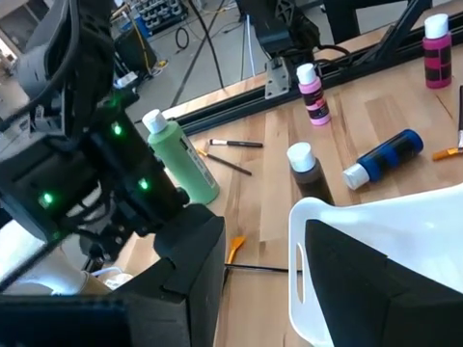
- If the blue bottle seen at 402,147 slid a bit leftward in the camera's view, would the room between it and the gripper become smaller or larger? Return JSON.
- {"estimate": "smaller"}
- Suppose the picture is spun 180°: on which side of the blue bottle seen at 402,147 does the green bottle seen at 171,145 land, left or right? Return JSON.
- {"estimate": "right"}
